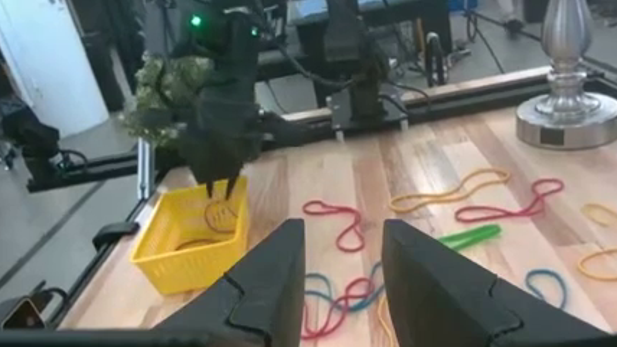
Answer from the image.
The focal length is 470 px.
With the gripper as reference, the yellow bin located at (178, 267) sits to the left.
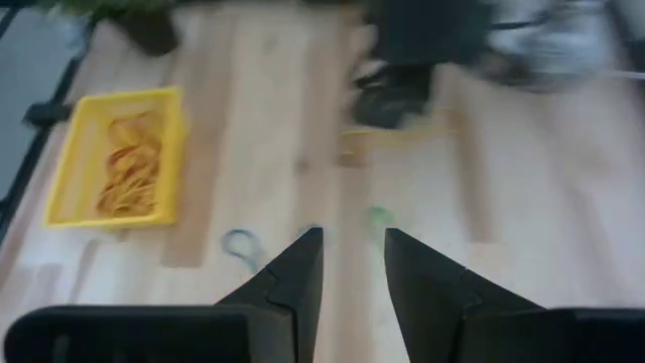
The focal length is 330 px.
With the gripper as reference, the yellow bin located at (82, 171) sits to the left.
